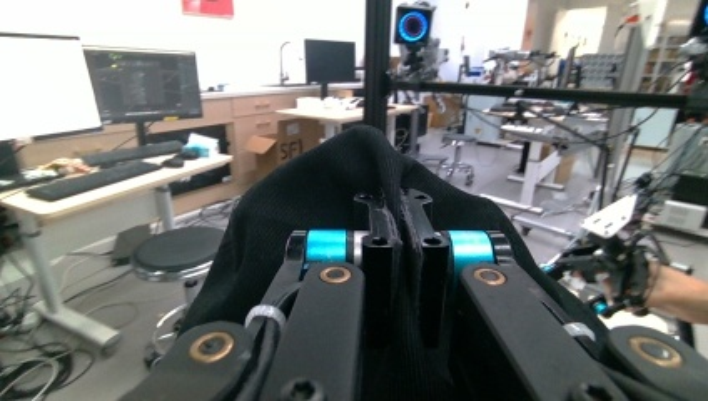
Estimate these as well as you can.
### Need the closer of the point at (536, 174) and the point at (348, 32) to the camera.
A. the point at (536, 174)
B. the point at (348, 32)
A.

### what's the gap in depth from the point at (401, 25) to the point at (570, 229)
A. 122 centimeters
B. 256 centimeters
A.

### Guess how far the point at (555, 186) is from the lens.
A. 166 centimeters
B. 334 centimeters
B.

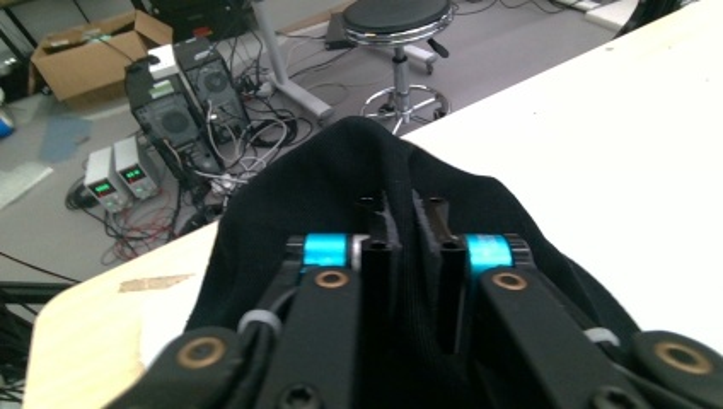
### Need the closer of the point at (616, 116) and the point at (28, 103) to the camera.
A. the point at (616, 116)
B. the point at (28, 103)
A.

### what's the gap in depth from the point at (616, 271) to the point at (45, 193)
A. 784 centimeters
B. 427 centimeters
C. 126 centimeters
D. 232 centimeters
C.

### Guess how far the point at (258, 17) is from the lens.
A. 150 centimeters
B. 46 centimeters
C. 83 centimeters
A.

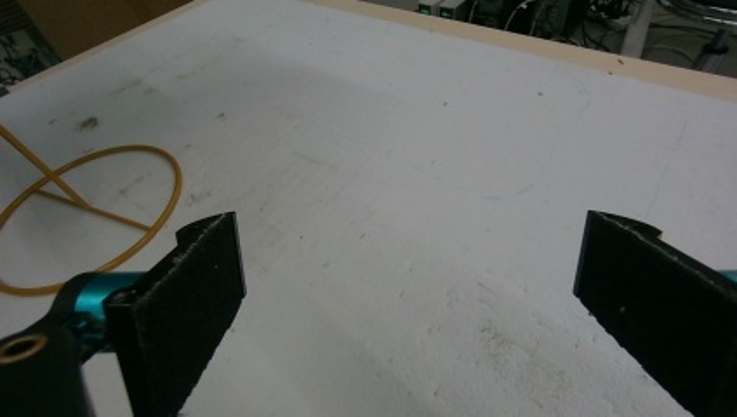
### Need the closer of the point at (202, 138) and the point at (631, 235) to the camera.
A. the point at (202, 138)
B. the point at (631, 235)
B.

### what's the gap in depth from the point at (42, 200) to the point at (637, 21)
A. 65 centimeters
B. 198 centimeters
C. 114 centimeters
C.

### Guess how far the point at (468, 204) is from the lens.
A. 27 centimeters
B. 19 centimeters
A.

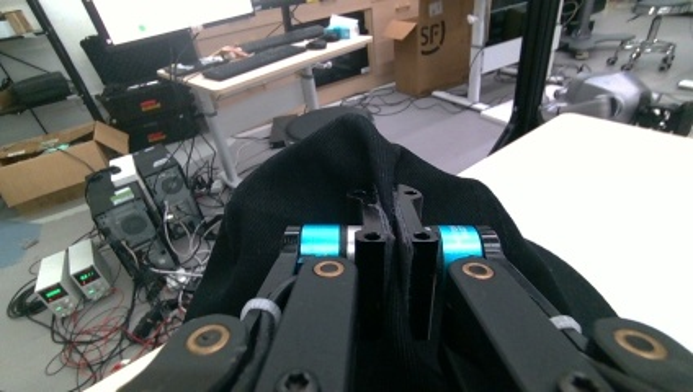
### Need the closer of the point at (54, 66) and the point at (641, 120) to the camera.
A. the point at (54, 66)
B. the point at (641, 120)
B.

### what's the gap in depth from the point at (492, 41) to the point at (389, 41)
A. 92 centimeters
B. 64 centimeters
B.

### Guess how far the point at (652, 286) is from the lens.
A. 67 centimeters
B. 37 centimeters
B.

